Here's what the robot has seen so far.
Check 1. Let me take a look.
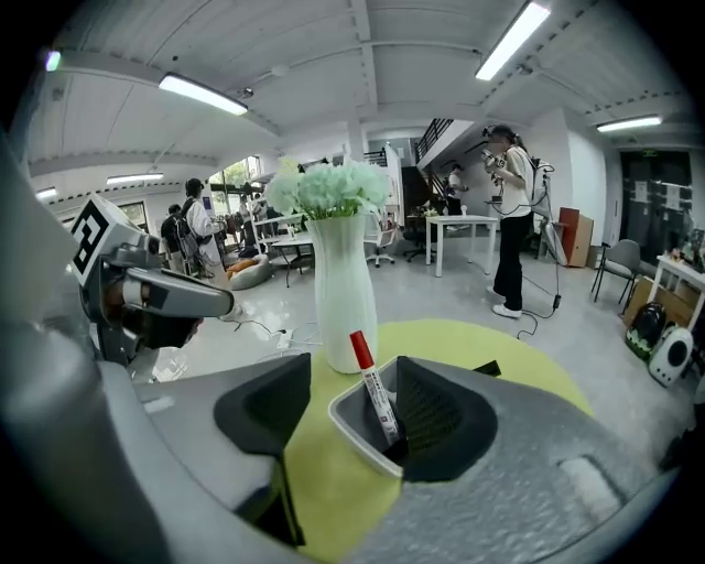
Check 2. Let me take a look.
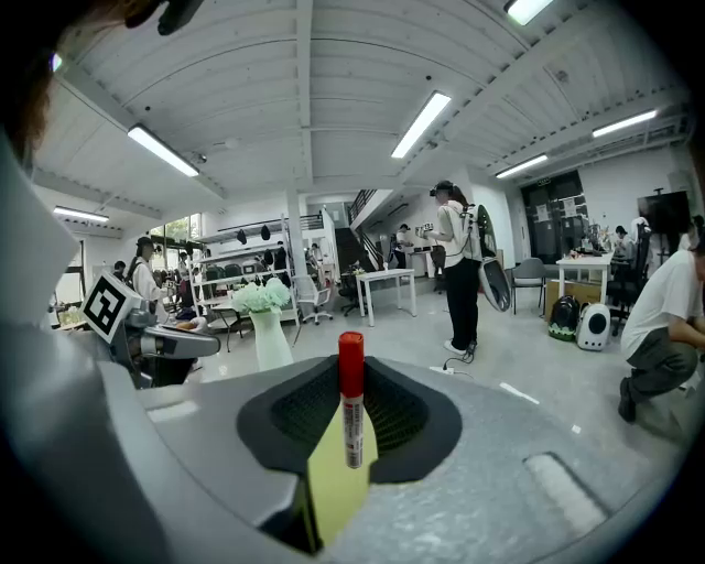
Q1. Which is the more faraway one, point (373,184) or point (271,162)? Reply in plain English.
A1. It would be point (373,184).

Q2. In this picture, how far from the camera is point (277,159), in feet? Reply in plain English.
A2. It's roughly 7.3ft from the lens.

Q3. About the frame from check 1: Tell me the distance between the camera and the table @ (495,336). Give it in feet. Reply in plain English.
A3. Its depth is about 0.9ft.

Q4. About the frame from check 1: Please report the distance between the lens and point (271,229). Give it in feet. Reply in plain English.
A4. Maybe 11.0ft.

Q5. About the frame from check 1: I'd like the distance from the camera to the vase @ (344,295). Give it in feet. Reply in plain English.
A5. Roughly 0.7ft.

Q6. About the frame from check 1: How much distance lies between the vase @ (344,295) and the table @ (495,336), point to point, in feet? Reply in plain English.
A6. Around 1.0ft.

